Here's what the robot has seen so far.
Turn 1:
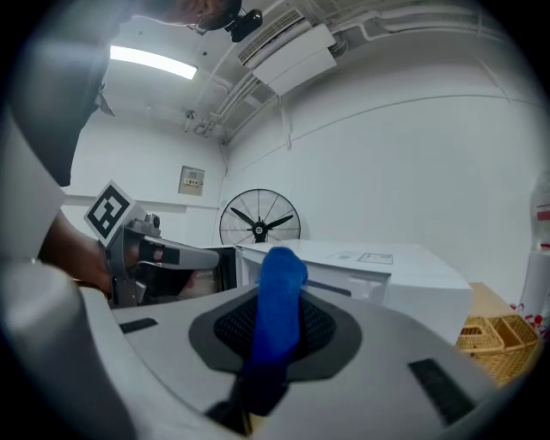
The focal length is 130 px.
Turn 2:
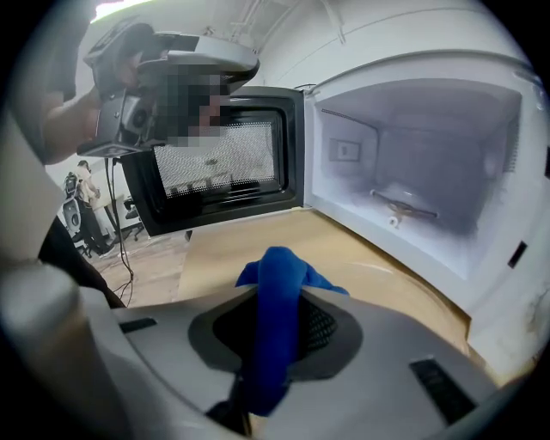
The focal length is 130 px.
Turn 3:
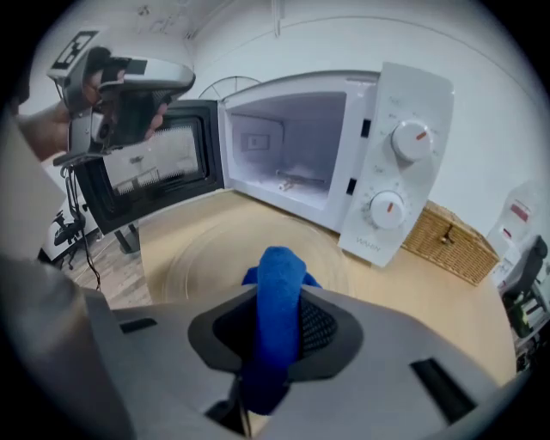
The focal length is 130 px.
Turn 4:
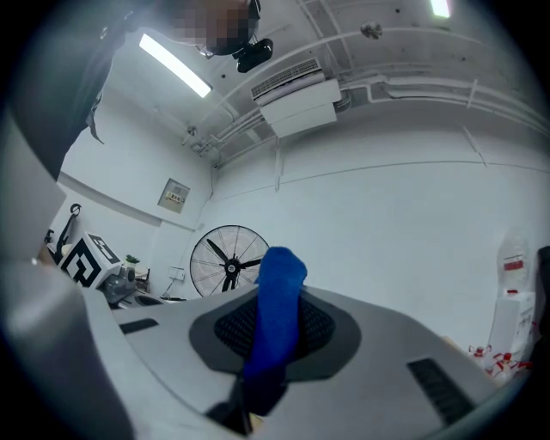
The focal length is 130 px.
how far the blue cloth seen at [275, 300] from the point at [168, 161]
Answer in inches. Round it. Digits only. 119
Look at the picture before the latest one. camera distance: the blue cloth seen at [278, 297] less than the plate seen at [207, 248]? yes
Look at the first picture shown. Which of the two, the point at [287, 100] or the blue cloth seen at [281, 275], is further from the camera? point at [287, 100]
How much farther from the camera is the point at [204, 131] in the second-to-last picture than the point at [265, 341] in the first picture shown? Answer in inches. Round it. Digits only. 7
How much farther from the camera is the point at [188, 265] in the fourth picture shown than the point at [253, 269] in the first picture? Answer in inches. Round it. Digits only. 67
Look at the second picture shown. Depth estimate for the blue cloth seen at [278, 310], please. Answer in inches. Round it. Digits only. 3
